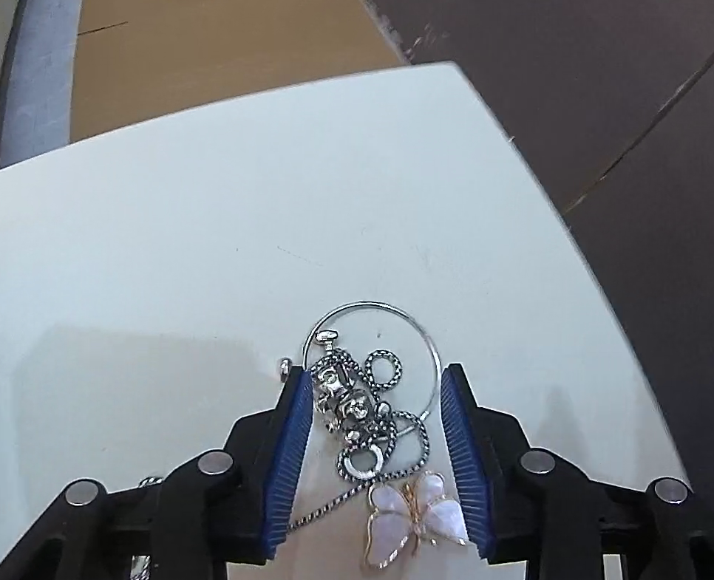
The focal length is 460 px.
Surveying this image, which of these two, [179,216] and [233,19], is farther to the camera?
[233,19]

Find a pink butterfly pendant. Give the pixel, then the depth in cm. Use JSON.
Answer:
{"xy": [415, 519], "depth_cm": 14.1}

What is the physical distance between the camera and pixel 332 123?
0.657ft

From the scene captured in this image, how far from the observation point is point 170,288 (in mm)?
159

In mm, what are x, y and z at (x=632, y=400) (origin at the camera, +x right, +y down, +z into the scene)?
(122, 51, 173)

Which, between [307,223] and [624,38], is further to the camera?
[624,38]

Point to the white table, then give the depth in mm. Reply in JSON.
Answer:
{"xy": [196, 264], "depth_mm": 165}

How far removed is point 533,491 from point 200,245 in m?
0.14

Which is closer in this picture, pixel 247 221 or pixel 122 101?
pixel 247 221

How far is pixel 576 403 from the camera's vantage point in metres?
0.17

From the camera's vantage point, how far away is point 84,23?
774mm

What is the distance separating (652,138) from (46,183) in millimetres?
592

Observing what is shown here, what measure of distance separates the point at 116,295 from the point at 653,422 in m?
0.23

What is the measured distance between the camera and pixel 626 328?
0.57 metres

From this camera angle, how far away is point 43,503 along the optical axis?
119mm

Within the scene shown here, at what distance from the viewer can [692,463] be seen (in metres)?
0.49

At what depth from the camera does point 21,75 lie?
2.269ft

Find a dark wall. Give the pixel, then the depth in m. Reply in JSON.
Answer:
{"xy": [670, 12], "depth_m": 0.354}

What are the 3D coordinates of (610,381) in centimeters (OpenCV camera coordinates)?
(11.0, 4.2, 17.5)

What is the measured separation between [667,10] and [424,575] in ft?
1.89
